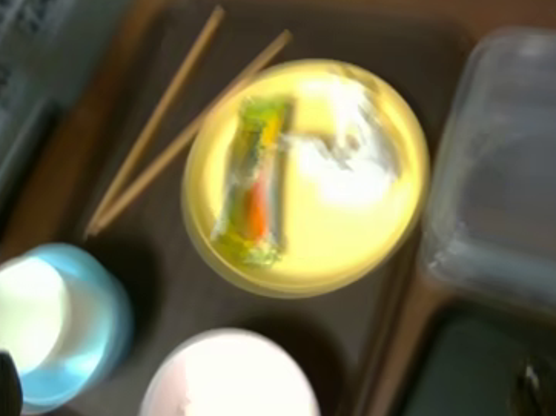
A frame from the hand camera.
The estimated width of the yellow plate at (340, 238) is 0.198 metres.
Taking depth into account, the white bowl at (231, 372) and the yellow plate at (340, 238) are 0.129 metres apart.
